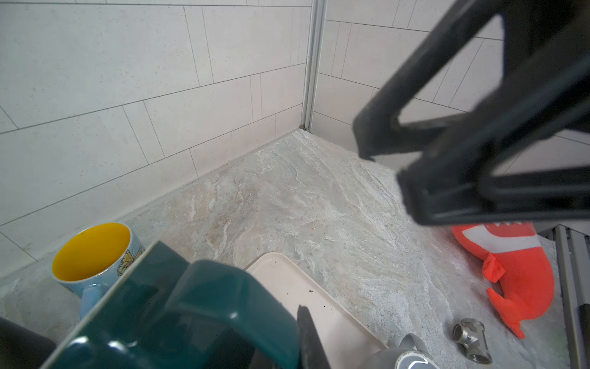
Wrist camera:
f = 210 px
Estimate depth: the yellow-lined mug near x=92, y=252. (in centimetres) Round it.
29 cm
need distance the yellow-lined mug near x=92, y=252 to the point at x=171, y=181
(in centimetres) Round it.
26 cm
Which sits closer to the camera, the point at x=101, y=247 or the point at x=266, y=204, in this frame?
the point at x=101, y=247
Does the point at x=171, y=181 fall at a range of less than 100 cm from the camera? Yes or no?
yes
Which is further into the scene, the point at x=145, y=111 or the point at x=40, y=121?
the point at x=145, y=111
